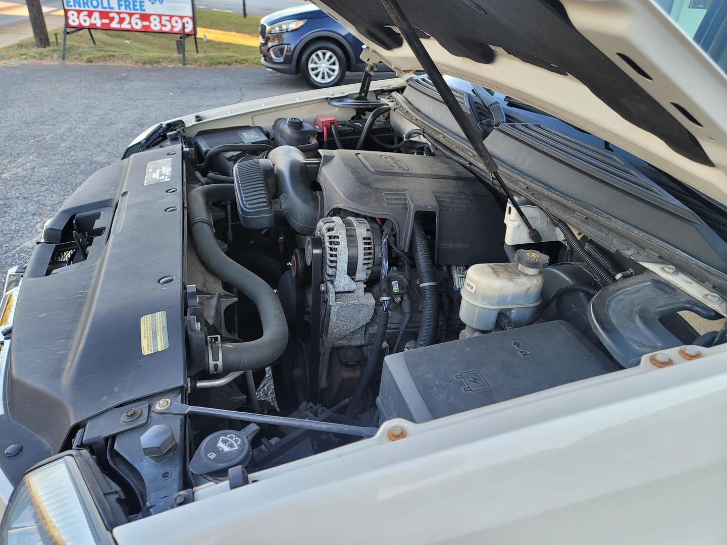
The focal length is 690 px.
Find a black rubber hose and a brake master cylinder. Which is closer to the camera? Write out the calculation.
Black rubber hose: at (239, 281), depth ~ 133.3 cm
Brake master cylinder: at (502, 291), depth ~ 112.8 cm
Depths: 112.8 < 133.3
Answer: brake master cylinder
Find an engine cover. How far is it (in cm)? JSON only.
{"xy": [414, 196], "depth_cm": 132.2}
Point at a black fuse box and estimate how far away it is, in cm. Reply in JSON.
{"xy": [485, 371], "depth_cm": 99.5}
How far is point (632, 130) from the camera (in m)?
0.963
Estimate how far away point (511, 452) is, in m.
0.806
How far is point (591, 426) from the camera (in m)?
0.827
